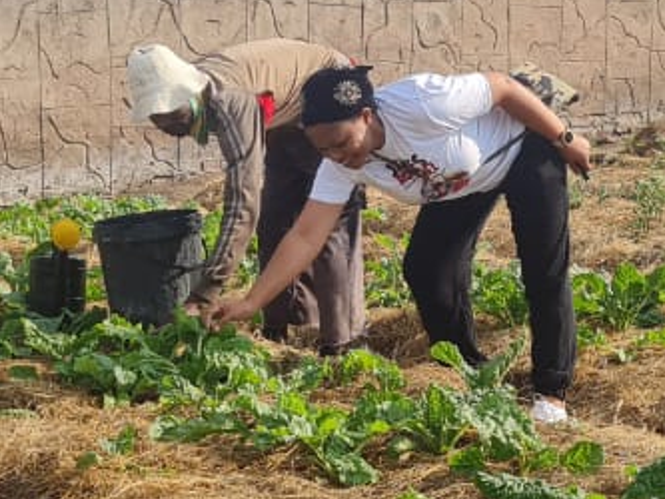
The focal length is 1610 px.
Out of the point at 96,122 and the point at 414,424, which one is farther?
the point at 96,122

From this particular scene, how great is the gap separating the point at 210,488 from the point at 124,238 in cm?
145

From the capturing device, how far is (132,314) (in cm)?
560

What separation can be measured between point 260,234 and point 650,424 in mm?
1607

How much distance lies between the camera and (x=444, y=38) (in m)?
11.6

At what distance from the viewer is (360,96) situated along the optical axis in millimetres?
4510

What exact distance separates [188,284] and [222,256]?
1.56 feet

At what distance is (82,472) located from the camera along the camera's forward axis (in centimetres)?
436

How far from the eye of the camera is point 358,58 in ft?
36.5

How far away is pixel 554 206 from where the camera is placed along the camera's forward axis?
487 centimetres

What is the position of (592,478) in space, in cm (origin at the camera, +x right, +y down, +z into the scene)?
(67, 59, 414)

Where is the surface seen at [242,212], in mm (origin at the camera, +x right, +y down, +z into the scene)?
(-287, -117, 5123)

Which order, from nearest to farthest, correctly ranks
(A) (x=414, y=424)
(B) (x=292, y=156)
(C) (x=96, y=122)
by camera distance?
(A) (x=414, y=424), (B) (x=292, y=156), (C) (x=96, y=122)

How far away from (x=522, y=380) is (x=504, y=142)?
3.57 feet

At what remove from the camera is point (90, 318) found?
5.72 m

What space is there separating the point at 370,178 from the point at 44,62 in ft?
18.7

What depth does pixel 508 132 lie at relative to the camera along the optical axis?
190 inches

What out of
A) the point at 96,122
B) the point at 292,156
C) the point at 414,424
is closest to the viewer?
the point at 414,424

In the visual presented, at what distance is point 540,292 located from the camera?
498 cm

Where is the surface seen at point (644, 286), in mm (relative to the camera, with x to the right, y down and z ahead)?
(1193, 142, 6178)

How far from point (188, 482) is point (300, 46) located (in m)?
2.17
